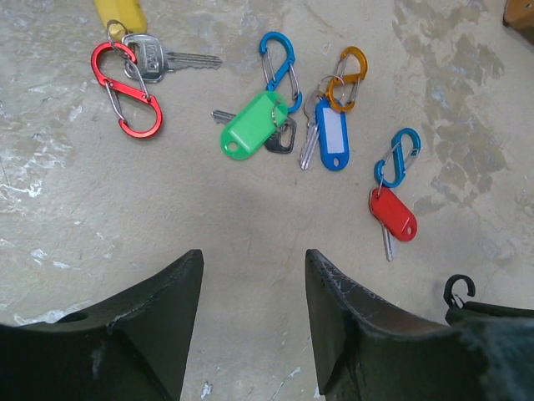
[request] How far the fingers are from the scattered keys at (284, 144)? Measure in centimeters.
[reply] about 8.4 centimeters
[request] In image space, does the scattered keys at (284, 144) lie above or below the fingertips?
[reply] above
